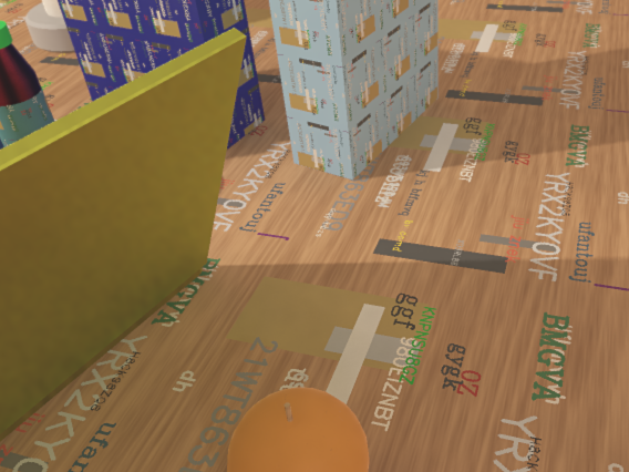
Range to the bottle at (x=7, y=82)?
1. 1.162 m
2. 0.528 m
2.

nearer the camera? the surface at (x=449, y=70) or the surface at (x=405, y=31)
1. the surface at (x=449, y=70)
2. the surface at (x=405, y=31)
2.

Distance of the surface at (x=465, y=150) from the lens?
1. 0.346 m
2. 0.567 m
2.

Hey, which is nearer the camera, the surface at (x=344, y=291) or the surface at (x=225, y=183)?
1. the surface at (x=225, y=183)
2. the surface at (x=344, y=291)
2.

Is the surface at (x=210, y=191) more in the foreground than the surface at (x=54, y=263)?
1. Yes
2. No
2.

